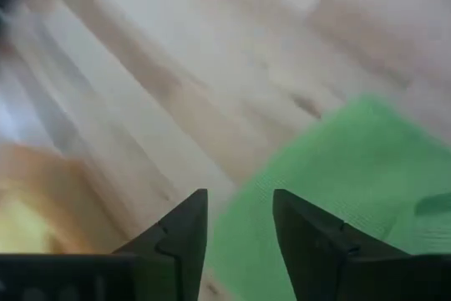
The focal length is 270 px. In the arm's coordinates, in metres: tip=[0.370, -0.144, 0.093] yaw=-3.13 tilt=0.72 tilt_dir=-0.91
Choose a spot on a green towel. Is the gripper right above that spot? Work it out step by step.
Green towel: at (362, 165)
Going straight down, the gripper lands at: (293, 201)
Offset right in the picture ~ 0.046 m
Offset up in the picture ~ 0.021 m
Picture right, in the arm's axes = (cos(yaw), sin(yaw)) = (cos(-3.13), sin(-3.13)) = (-1.000, -0.012)
Picture up, in the arm's axes = (-sin(yaw), cos(yaw)) = (0.012, -1.000)
Move = offset right * picture right + offset up * picture up = 0.046 * (-1.000, -0.012) + 0.021 * (0.012, -1.000) = (-0.046, -0.022) m
New position = tip + move = (0.370, -0.144) + (-0.046, -0.022) = (0.324, -0.166) m
Distance to move = sqrt((-0.046)**2 + (-0.022)**2) = 0.051 m
Lined up (within 0.02 m)? 0.051 >= 0.02, so no
